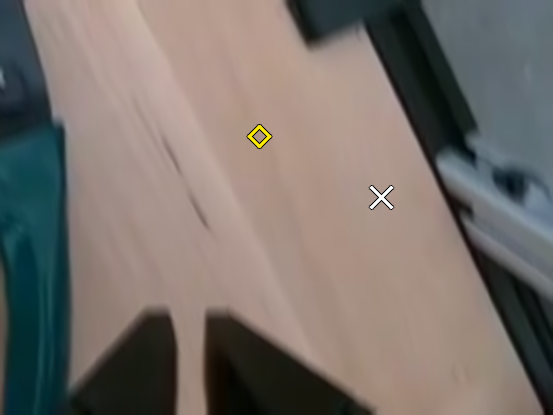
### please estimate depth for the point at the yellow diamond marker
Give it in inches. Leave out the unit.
7.5

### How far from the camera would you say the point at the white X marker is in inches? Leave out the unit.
8.3

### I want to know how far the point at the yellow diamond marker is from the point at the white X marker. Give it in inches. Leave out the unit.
1.6

